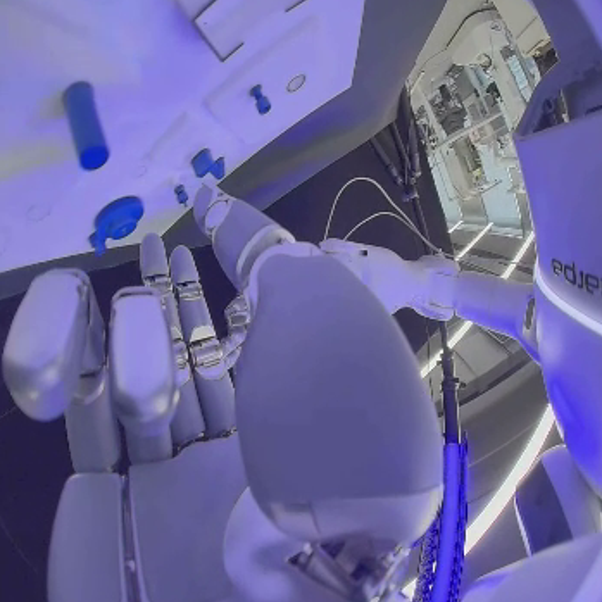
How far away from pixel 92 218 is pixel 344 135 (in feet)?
1.649

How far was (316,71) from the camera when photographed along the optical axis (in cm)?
20.5

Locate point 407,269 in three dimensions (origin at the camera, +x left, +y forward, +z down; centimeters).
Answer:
(-21.4, 44.7, -4.8)

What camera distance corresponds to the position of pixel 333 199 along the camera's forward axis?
698 millimetres

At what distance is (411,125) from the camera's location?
0.606 m

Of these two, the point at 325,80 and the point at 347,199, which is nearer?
the point at 325,80

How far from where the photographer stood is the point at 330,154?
1.849 feet

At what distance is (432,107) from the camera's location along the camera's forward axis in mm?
2592

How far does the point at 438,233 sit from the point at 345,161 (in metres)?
0.944

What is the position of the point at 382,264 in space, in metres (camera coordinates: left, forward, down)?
(-0.143, 0.403, -0.050)

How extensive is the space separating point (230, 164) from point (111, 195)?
16.7 cm

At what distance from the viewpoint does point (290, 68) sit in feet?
0.578

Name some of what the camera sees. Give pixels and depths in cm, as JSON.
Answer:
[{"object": "cylinder", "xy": [83, 123], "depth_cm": 6.5}]

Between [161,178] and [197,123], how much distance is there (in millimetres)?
76

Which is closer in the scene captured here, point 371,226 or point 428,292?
point 428,292

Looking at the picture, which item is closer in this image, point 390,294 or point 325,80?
point 325,80

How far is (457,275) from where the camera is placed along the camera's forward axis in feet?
1.592

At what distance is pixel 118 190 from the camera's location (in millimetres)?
173
